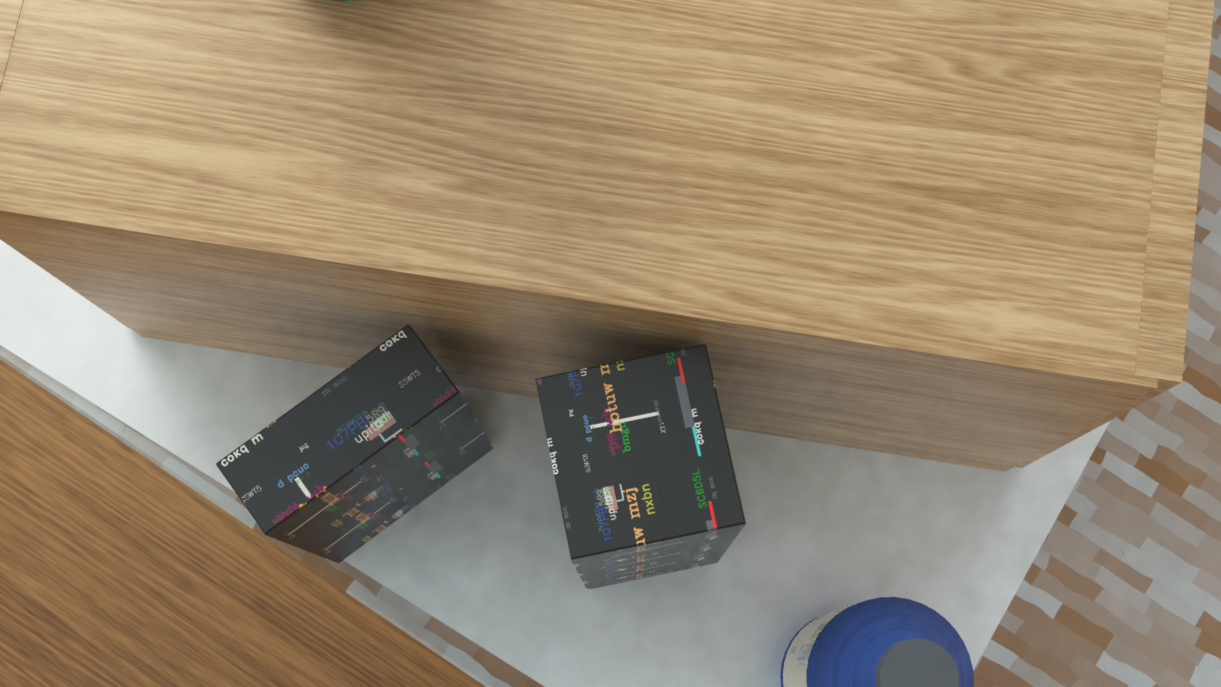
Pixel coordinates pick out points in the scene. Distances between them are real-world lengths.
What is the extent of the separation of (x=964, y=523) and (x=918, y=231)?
26.3 centimetres

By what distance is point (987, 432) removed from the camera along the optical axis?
0.711 meters

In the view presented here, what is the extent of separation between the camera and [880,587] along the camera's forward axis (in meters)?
0.797

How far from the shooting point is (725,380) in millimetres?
690

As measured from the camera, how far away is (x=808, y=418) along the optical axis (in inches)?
29.49

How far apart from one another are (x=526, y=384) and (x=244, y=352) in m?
0.160

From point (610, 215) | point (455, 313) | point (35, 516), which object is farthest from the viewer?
point (35, 516)

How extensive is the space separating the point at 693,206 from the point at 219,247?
183 millimetres

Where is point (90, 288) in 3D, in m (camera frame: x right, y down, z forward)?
(-0.242, -0.026, 0.720)

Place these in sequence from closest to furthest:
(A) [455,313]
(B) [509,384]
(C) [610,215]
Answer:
(C) [610,215] → (A) [455,313] → (B) [509,384]

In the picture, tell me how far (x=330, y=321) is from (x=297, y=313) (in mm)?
15

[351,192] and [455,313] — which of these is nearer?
[351,192]

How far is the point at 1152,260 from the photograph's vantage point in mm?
583

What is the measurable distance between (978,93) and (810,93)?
65mm

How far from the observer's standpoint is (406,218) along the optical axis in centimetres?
59.2

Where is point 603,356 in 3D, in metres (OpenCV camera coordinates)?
(-0.003, 0.006, 0.682)

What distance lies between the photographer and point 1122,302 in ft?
1.905

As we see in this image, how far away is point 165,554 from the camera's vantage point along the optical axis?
1.537 m

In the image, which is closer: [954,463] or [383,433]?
[383,433]

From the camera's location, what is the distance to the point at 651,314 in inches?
23.19

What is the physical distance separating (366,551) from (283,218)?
0.263 meters

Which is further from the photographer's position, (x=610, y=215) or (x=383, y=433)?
(x=383, y=433)

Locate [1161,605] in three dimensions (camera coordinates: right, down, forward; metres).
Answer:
(0.283, 0.134, 0.795)
